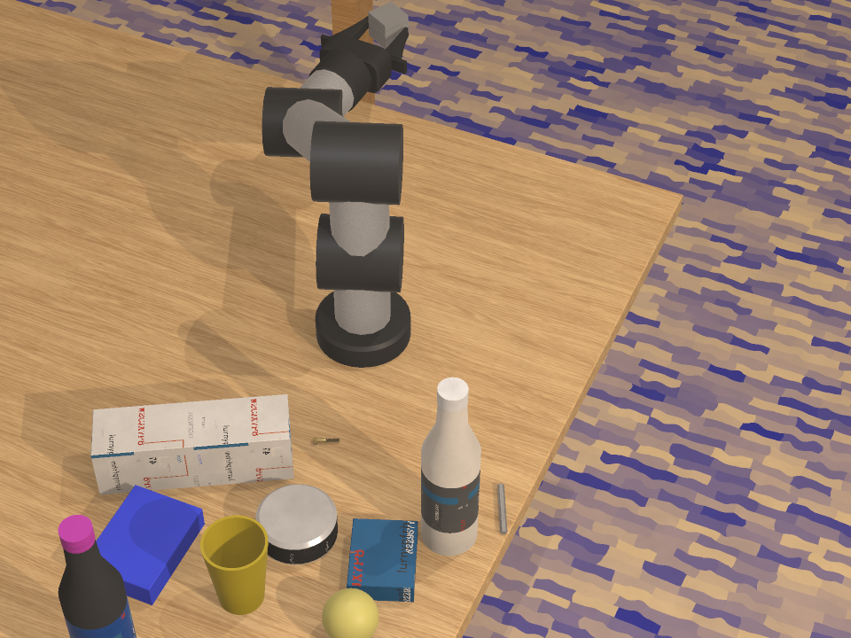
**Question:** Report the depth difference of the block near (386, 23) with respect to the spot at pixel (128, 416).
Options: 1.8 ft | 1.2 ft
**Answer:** 1.2 ft

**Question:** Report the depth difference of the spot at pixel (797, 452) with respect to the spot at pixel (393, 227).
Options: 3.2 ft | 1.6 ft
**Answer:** 3.2 ft

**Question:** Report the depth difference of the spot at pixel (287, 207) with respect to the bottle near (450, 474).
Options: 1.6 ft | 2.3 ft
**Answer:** 1.6 ft

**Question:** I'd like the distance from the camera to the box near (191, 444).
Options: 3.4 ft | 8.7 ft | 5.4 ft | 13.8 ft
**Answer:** 5.4 ft

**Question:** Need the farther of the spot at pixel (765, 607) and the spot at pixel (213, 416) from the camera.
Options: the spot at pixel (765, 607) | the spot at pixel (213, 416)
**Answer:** the spot at pixel (765, 607)

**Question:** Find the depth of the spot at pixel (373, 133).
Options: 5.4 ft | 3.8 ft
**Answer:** 5.4 ft

